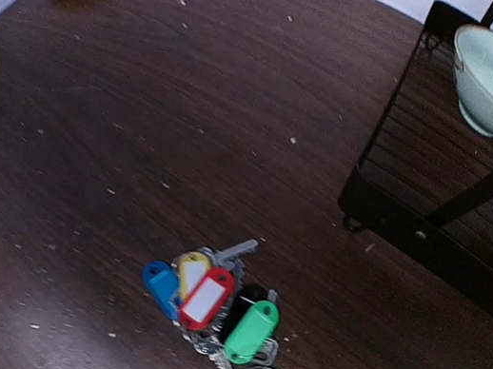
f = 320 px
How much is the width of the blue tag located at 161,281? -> 2.2 centimetres
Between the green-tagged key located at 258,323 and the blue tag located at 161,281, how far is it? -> 7.6 centimetres
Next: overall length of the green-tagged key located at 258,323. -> 4.9 centimetres
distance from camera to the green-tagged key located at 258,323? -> 21.1 centimetres
